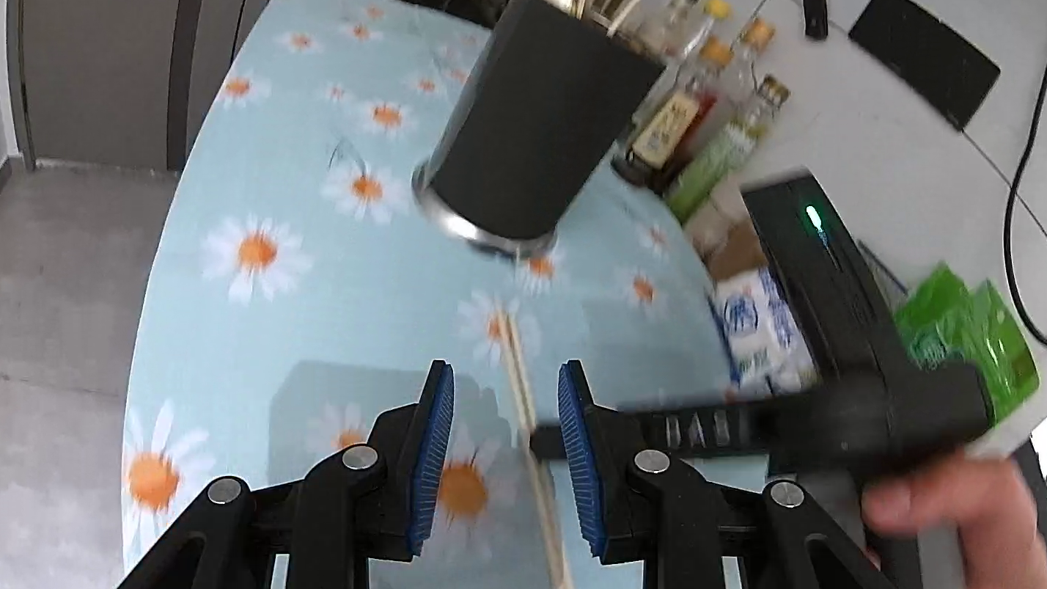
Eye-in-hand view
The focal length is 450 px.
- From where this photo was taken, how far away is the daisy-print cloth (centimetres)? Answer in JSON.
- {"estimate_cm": 21.8}
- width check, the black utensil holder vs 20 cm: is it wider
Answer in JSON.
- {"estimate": false}
